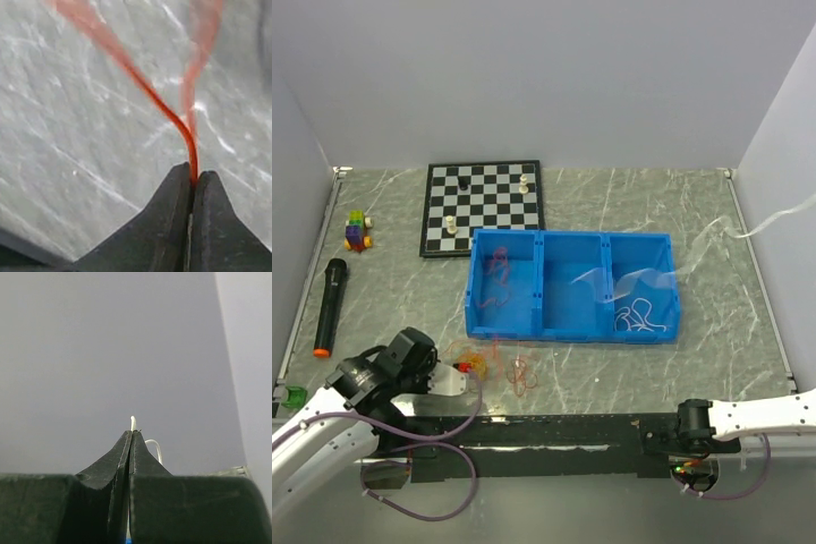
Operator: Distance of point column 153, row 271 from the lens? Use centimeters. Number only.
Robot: 8.0
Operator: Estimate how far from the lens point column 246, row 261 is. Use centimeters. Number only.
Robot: 8.2
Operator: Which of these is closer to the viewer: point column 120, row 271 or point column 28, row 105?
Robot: point column 120, row 271
